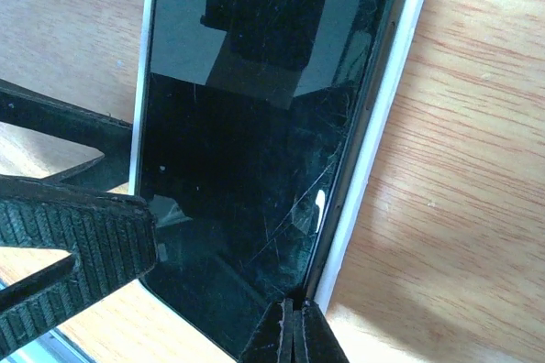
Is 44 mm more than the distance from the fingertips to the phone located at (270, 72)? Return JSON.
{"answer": false}
